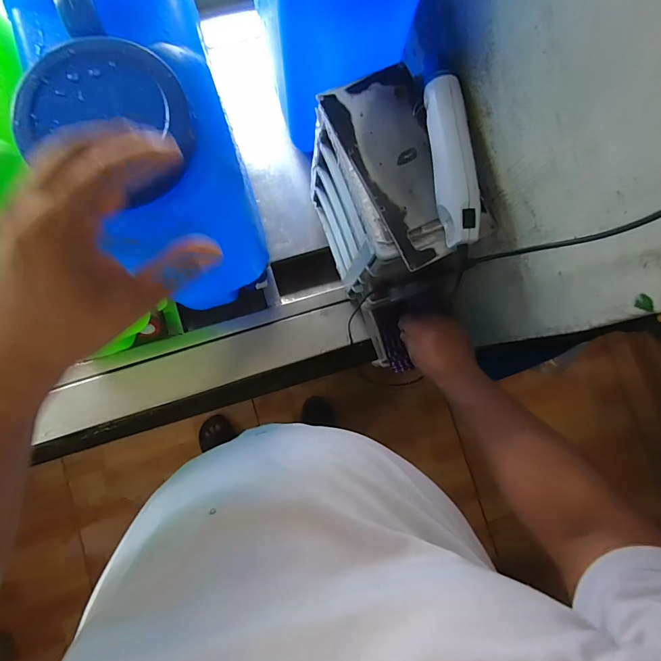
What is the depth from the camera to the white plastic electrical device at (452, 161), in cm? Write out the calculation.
Opposite edges: (442, 74), (464, 244)
True size parallel to the image plane ≈ 19.6 cm
Size in the image = √((464 - 442)² + (244 - 74)²) = 171 px
Focal length ≈ 400 px
Depth = focal length × true size / size in the image = 400 × 19.6 / 171 = 45.8 cm
